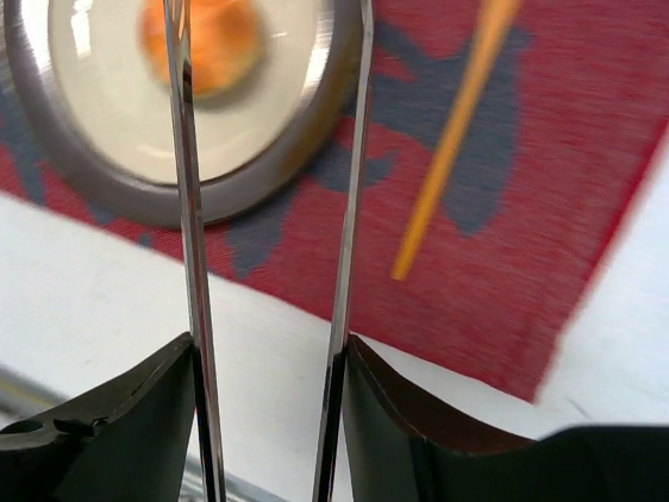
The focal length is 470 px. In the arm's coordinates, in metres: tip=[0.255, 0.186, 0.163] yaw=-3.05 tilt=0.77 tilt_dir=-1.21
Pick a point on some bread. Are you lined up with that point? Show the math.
Bread: pixel (226, 44)
Where the gripper would land if it went straight down: (337, 287)
Gap right in the image ≈ -0.053 m
Gap up in the image ≈ 0.128 m
Image right, in the arm's axes = (cos(yaw), sin(yaw)) = (cos(-3.05), sin(-3.05)) = (-0.996, -0.091)
Image up, in the arm's axes = (-sin(yaw), cos(yaw)) = (0.091, -0.996)
Move = gap right * image right + gap up * image up = -0.053 * (-0.996, -0.091) + 0.128 * (0.091, -0.996) = (0.064, -0.123) m
Goal = tip + move = (0.255, 0.186) + (0.064, -0.123) = (0.319, 0.063) m
Length of the move = sqrt(0.064^2 + (-0.123)^2) = 0.139 m
Lined up (within 0.02 m)? 0.139 >= 0.02, so no
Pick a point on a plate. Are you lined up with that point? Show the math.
Plate: pixel (94, 104)
Where the gripper would land if it went straight down: (337, 287)
Gap right in the image ≈ -0.155 m
Gap up in the image ≈ 0.111 m
Image right, in the arm's axes = (cos(yaw), sin(yaw)) = (cos(-3.05), sin(-3.05)) = (-0.996, -0.091)
Image up, in the arm's axes = (-sin(yaw), cos(yaw)) = (0.091, -0.996)
Move = gap right * image right + gap up * image up = -0.155 * (-0.996, -0.091) + 0.111 * (0.091, -0.996) = (0.164, -0.096) m
Goal = tip + move = (0.255, 0.186) + (0.164, -0.096) = (0.419, 0.090) m
Length of the move = sqrt(0.164^2 + (-0.096)^2) = 0.190 m
Lined up (within 0.02 m)? 0.190 >= 0.02, so no
